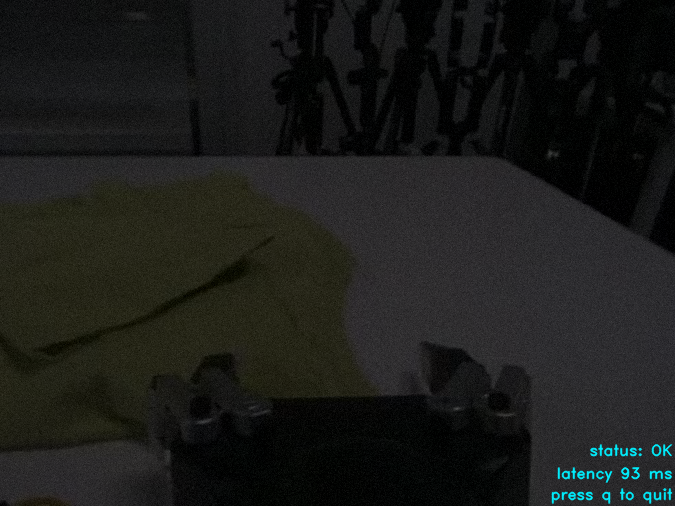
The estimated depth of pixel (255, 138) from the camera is 59.9 in.
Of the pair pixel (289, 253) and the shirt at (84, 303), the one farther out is pixel (289, 253).
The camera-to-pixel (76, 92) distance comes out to 49.3 in.
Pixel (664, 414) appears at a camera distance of 8.4 in.
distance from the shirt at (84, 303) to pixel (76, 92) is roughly 48.6 in
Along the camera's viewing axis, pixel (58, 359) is 8.9 in out.
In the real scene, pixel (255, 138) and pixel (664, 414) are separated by 57.1 in, point to point.
